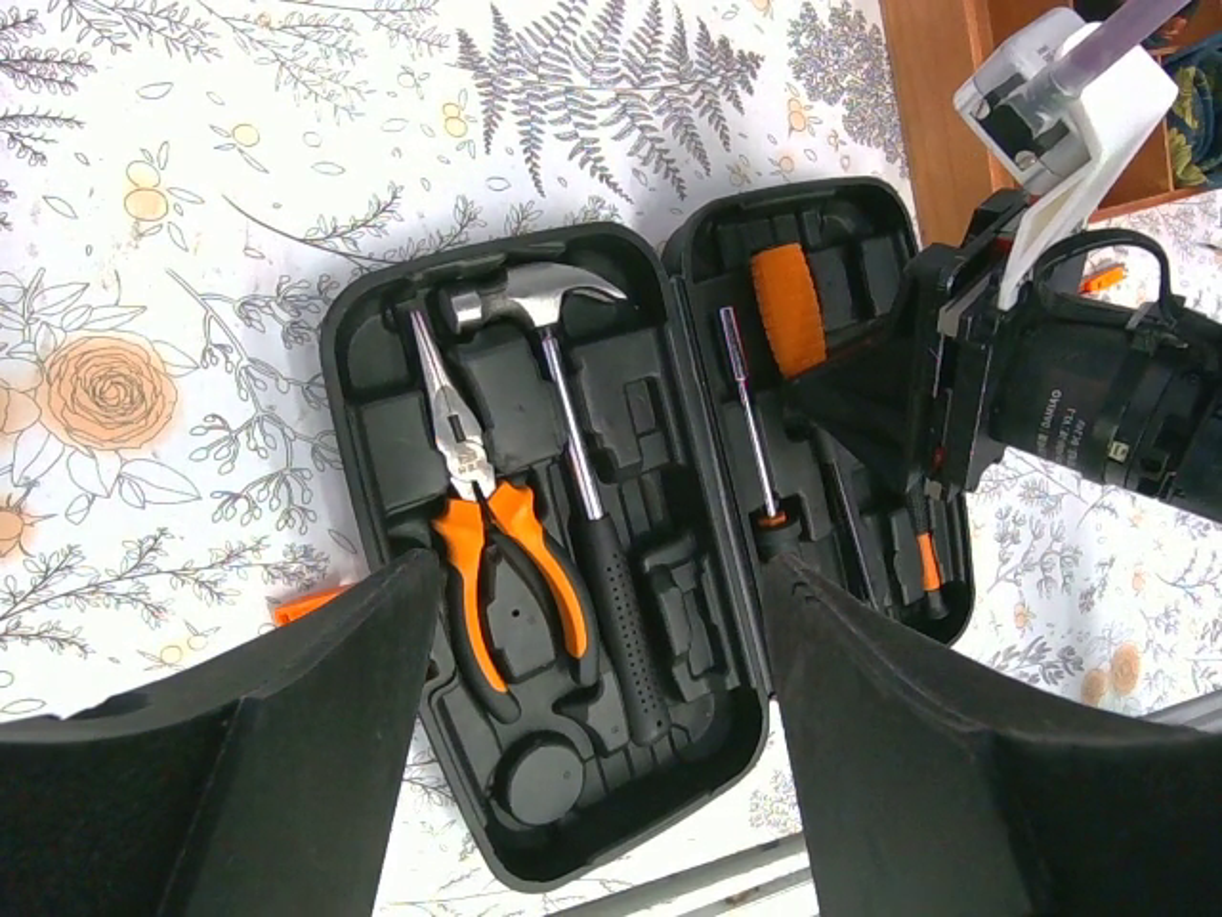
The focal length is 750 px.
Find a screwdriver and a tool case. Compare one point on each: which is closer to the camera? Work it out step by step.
Screwdriver: pixel (778, 533), depth ≈ 34.2 cm
Tool case: pixel (558, 793), depth ≈ 30.8 cm
Depths: 30.8 < 34.2
Closer to the camera: tool case
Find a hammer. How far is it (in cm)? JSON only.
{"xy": [524, 295], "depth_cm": 28.5}
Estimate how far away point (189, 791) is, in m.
0.062
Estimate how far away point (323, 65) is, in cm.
27.2
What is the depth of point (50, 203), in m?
0.236
